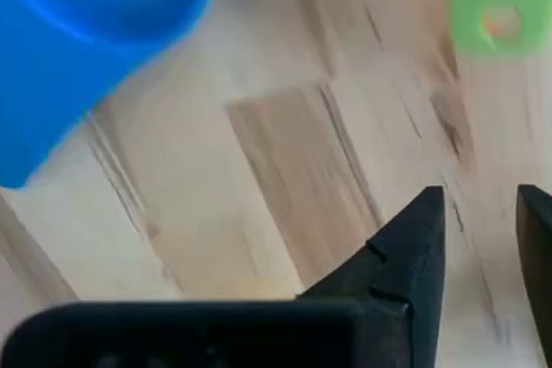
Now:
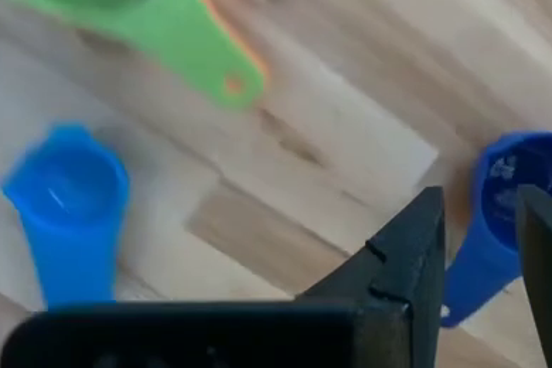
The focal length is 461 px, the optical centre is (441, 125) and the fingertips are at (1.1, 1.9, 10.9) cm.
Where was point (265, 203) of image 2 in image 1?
[355, 151]
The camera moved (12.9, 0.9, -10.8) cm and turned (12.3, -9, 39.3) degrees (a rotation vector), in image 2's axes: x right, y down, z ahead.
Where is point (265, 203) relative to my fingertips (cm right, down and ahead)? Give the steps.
Same point in image 1: (355, 151)
Lens distortion: small
With the camera's turn undone = (355, 151) rotated by (-12.3, 9, -39.3) degrees = (491, 271)
Parallax in x = 491 - 265 = 226 px
Pixels from centre = 491 - 441 = 50 px
Depth = (focal length * move right - pixels from centre * move ahead) / parallax = (461 * 12.9 - 50 * (-10.8)) / 226 = (5946.9 - (-540)) / 226 = 6486.9 / 226 = 28.7 cm
Right of the camera = (x - centre x) * depth / focal length = (265 - 441) * 28.7 / 461 = -11.0 cm
Down from the camera = (y - centre y) * depth / focal length = (203 - 125) * 28.7 / 461 = 4.9 cm
From the fingertips = (right, down, depth) - fingertips = (-11.0, 4.9, 28.7) - (1.1, 1.9, 10.9) = (-12.1, 3.0, 17.8) cm
Between the fingers? no
